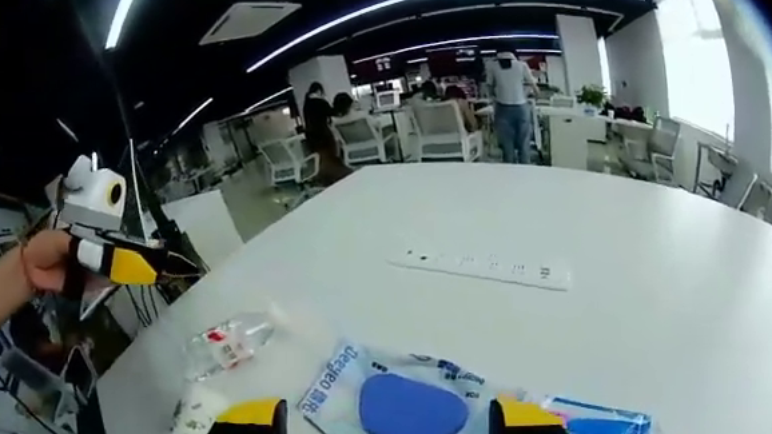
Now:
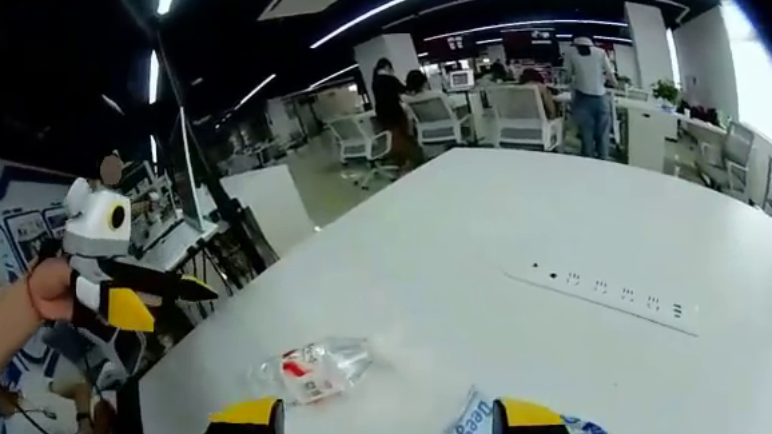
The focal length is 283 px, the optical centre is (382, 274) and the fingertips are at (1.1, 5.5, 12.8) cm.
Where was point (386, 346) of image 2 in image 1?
[287, 320]
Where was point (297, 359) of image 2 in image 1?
[217, 330]
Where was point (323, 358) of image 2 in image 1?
[236, 328]
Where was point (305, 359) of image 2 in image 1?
[222, 329]
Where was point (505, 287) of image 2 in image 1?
[385, 270]
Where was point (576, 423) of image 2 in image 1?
[429, 361]
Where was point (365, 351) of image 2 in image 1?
[267, 321]
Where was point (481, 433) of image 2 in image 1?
[349, 370]
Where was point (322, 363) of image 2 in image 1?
[235, 331]
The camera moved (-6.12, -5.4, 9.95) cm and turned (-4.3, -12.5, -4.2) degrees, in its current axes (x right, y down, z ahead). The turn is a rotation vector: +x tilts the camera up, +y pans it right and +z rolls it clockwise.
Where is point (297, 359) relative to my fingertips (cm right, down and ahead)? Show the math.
Same point in image 1: (217, 330)
Lens distortion: large, but it mostly cancels out here
With the camera's turn undone = (217, 330) rotated by (4.3, 12.5, 4.2) degrees = (290, 295)
Parallax in y = 295 − 359 = -64 px
Pixels from centre = 295 − 274 = 21 px
Depth = (focal length × move down − pixels from centre × move ahead) / parallax = (283 × (-5.4) − 21 × 9.95) / (-64) = (-1528.2 − 208.95) / (-64) = -1737.15 / (-64) = 27.1 cm
Right of the camera ≈ -8.8 cm
Down from the camera ≈ 8.8 cm
From the fingertips = (right, down, depth) − fingertips = (-8.8, 8.8, 27.1) − (1.1, 5.5, 12.8) = (-9.9, 3.3, 14.3) cm
Between the fingers? no
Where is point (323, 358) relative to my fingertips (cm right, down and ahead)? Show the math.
Same point in image 1: (236, 328)
Lens distortion: large, but it mostly cancels out here
With the camera's turn undone = (236, 328) rotated by (4.3, 12.5, 4.2) degrees = (306, 295)
Parallax in y = 295 − 358 = -63 px
Pixels from centre = 295 − 274 = 21 px
Depth = (focal length × move down − pixels from centre × move ahead) / parallax = (283 × (-5.4) − 21 × 9.95) / (-63) = (-1528.2 − 208.95) / (-63) = -1737.15 / (-63) = 27.6 cm
Right of the camera ≈ -6.0 cm
Down from the camera ≈ 8.6 cm
From the fingertips = (right, down, depth) − fingertips = (-6.0, 8.6, 27.6) − (1.1, 5.5, 12.8) = (-7.1, 3.1, 14.8) cm
Between the fingers? no
